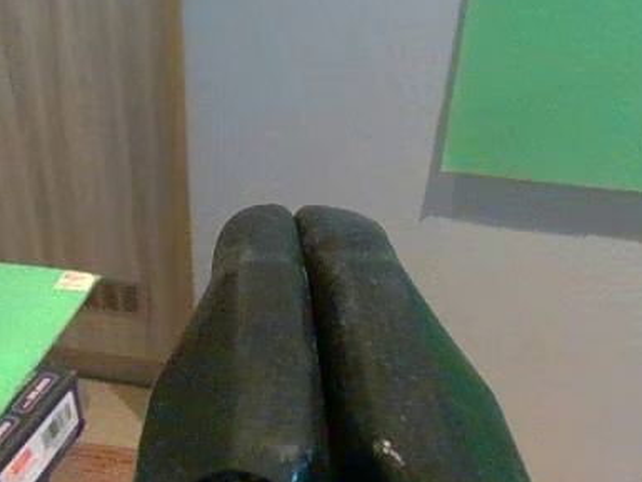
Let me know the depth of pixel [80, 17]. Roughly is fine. approximately 809 millimetres
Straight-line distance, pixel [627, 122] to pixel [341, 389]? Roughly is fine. approximately 684 millimetres
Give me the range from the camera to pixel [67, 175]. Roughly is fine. approximately 926 millimetres
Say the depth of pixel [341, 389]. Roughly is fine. approximately 64 millimetres
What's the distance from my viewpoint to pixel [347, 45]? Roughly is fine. approximately 669 millimetres
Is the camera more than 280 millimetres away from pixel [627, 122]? yes
